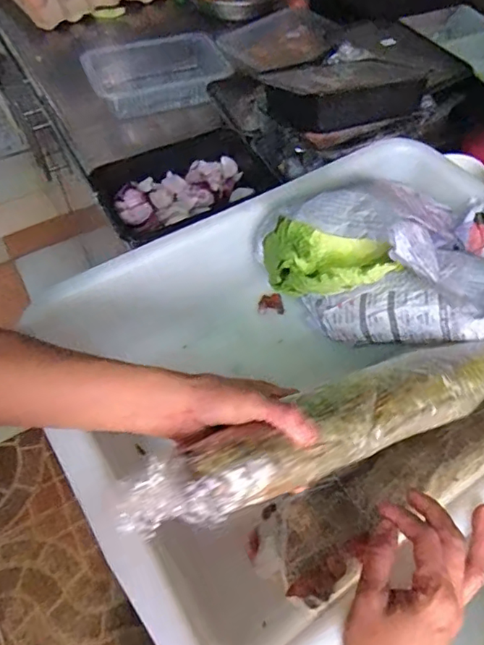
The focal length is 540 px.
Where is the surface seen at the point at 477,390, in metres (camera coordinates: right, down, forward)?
(0.203, 0.058, 0.451)

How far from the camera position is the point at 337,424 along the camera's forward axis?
40.1 cm

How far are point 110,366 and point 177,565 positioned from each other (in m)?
0.183

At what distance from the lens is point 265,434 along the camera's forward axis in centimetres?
38.3

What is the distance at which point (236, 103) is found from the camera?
0.743 m

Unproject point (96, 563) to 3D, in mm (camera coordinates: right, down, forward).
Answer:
(-302, 508, 1210)

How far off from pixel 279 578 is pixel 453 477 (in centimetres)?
17.4

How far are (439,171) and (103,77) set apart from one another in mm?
551

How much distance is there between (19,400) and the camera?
0.382 m

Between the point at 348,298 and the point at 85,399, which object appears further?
the point at 348,298

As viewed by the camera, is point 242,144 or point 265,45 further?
point 265,45

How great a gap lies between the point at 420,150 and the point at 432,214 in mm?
79

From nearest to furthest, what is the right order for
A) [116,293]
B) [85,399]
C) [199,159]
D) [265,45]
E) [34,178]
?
[85,399]
[116,293]
[199,159]
[265,45]
[34,178]

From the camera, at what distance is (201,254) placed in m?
0.550

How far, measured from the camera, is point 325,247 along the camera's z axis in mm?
507

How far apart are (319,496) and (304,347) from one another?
0.188 metres

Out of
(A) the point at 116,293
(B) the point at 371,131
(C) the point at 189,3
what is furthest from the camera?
(C) the point at 189,3

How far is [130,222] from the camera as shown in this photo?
2.108ft

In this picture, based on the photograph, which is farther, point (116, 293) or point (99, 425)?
point (116, 293)

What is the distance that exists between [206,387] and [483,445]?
27.0 cm

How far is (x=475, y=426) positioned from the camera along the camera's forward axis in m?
0.493

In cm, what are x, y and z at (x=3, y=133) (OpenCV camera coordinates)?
(-81.6, -65.8, 191.7)

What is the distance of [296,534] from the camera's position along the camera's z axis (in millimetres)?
448
